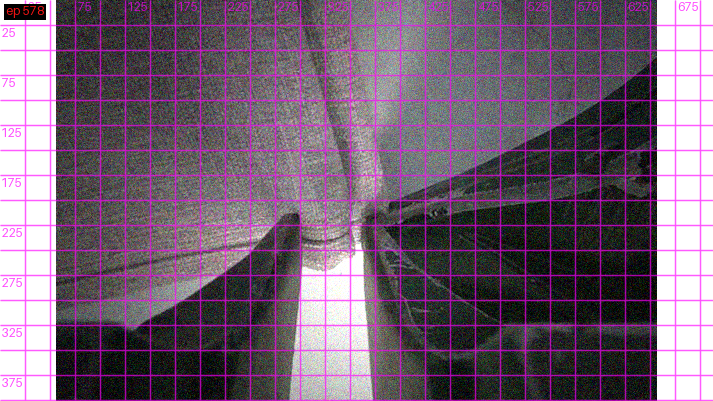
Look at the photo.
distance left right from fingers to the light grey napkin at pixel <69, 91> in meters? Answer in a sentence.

Laterally, the light grey napkin at pixel <69, 91> lies away from the gripper tips by 0.069 m to the left.

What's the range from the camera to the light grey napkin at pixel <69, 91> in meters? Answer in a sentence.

The light grey napkin at pixel <69, 91> sits 0.133 m from the camera.

